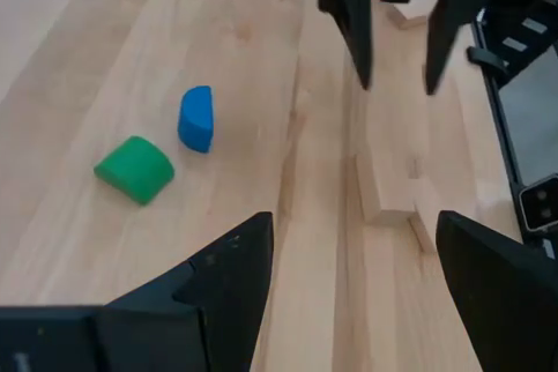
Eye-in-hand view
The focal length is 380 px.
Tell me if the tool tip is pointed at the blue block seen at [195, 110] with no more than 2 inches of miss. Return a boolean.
False

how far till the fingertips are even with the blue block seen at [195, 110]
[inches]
Approximately 6 inches.

